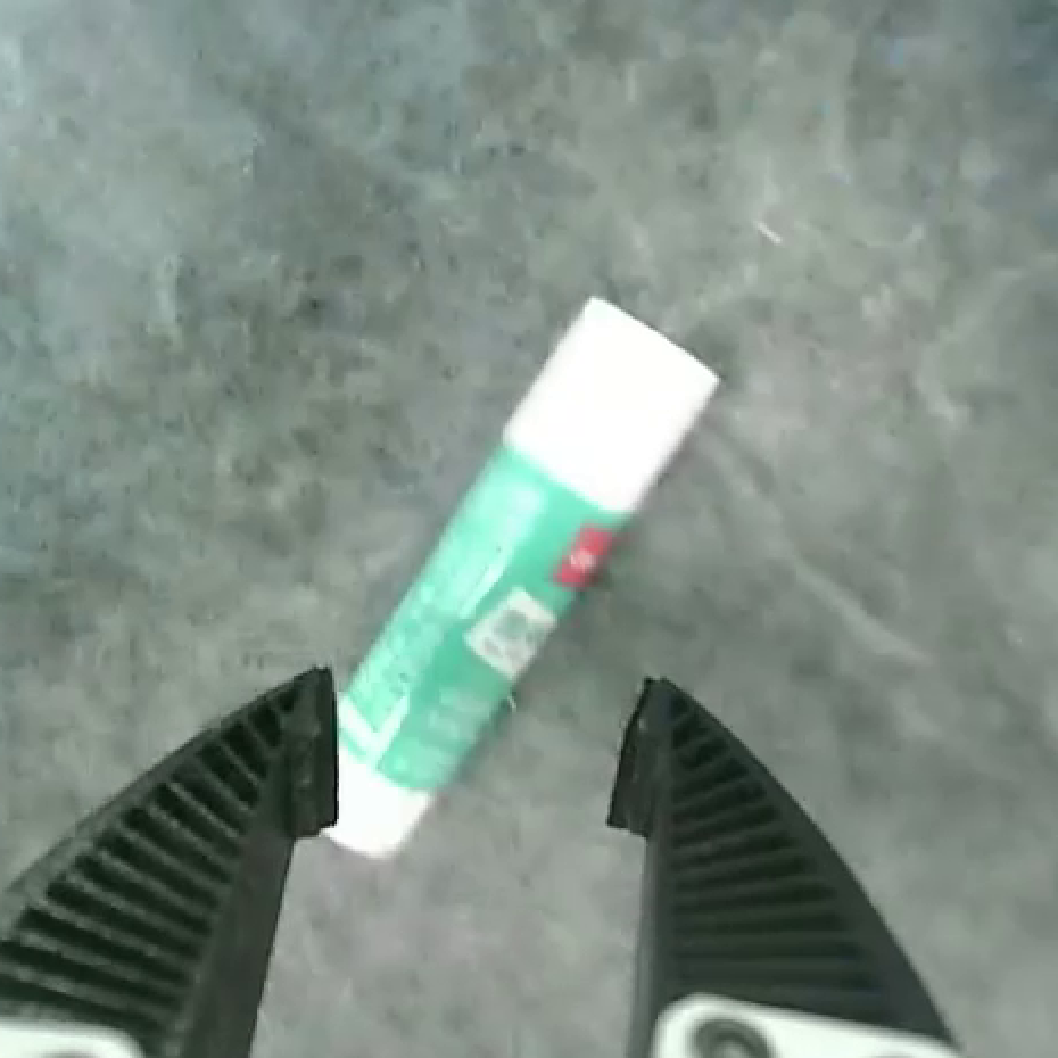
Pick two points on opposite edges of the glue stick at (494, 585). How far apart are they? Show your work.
Physical size ≈ 2.0 cm
Edge pixels: (435, 547), (557, 627)
Apparent size = √((557 - 435)² + (627 - 547)²) = 146 px
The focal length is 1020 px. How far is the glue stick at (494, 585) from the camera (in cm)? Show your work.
Distance = focal length · physical size / apparent size = 1020 · 2.0 / 146 = 14.0 cm
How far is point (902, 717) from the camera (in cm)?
15.5
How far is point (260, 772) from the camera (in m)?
0.113
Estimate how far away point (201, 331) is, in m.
0.152
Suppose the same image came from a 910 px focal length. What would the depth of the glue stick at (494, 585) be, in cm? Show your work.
Distance = focal length · physical size / apparent size = 910 · 2.0 / 146 = 12.5 cm
